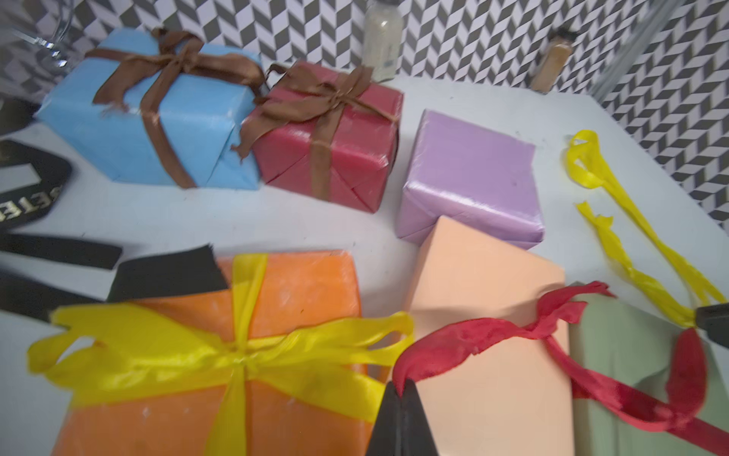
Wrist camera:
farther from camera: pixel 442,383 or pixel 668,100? pixel 668,100
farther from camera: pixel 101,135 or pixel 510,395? pixel 101,135
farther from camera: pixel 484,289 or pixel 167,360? pixel 484,289
